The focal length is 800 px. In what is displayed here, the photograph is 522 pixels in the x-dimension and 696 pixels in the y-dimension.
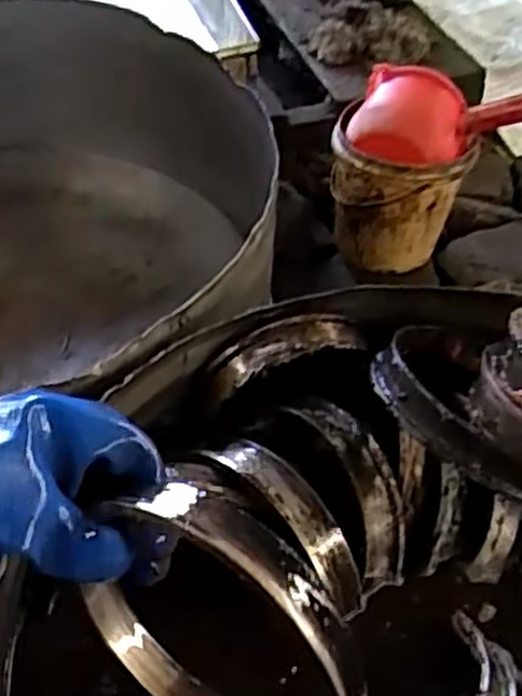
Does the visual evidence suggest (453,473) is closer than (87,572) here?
No

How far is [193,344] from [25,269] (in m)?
0.45

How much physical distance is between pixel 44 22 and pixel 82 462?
733 millimetres

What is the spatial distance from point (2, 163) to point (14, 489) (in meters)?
0.77

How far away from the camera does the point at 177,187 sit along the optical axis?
101.4 cm

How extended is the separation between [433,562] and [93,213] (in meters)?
0.64

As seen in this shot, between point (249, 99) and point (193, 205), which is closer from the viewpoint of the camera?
point (249, 99)

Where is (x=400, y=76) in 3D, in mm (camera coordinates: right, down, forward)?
(164, -320, 1028)

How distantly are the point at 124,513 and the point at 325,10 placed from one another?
117.1cm

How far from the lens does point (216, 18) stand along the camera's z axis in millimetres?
1256

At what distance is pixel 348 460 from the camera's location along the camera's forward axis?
55.1cm

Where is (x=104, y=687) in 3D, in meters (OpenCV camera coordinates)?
(-0.101, 0.219, 0.491)

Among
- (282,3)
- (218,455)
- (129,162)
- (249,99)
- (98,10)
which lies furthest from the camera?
(282,3)

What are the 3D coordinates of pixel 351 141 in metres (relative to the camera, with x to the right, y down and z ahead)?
(0.108, -0.250, 1.048)

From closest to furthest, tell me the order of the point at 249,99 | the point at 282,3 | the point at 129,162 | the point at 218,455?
the point at 218,455 < the point at 249,99 < the point at 129,162 < the point at 282,3

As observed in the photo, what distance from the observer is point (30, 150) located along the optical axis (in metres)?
1.05

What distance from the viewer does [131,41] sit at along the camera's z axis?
0.94 metres

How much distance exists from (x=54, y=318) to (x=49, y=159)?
247 mm

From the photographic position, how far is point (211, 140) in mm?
958

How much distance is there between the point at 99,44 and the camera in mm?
965

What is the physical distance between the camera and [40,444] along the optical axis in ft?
1.29

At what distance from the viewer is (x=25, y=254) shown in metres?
0.99

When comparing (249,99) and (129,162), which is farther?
(129,162)
